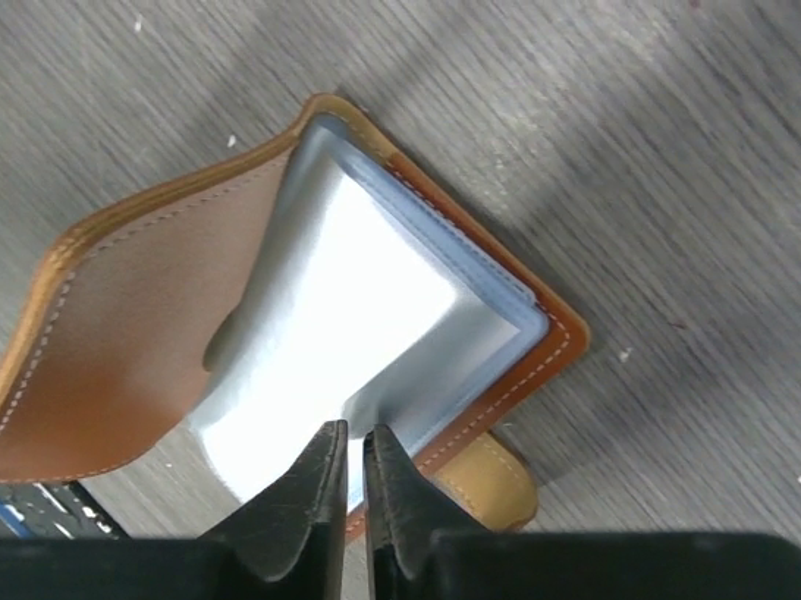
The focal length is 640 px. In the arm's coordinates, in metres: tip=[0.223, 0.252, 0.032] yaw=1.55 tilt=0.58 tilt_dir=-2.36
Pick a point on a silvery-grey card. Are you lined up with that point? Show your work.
Silvery-grey card: at (351, 308)
Spot straight below the gripper: (369, 416)
Offset right in the image ≈ -0.005 m
Offset up in the image ≈ 0.028 m
Image right, in the arm's axes = (cos(yaw), sin(yaw)) = (cos(1.55), sin(1.55)) = (0.021, 1.000)
Image up, in the arm's axes = (-sin(yaw), cos(yaw)) = (-1.000, 0.021)
Move = offset right × image right + offset up × image up = -0.005 × (0.021, 1.000) + 0.028 × (-1.000, 0.021) = (-0.028, -0.004) m
Goal = tip + move = (0.223, 0.252) + (-0.028, -0.004) = (0.195, 0.248) m
Length of the move = √((-0.028)² + (-0.004)²) = 0.028 m
Lined up (within 0.02 m)? 0.028 ≥ 0.02, so no
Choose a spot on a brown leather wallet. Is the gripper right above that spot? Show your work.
Brown leather wallet: at (116, 352)
Spot straight below the gripper: (369, 416)
Offset right in the image ≈ -0.029 m
Offset up in the image ≈ 0.033 m
Image right, in the arm's axes = (cos(yaw), sin(yaw)) = (cos(1.55), sin(1.55)) = (0.021, 1.000)
Image up, in the arm's axes = (-sin(yaw), cos(yaw)) = (-1.000, 0.021)
Move = offset right × image right + offset up × image up = -0.029 × (0.021, 1.000) + 0.033 × (-1.000, 0.021) = (-0.034, -0.028) m
Goal = tip + move = (0.223, 0.252) + (-0.034, -0.028) = (0.189, 0.224) m
Length of the move = √((-0.034)² + (-0.028)²) = 0.044 m
Lined up (within 0.02 m)? 0.044 ≥ 0.02, so no
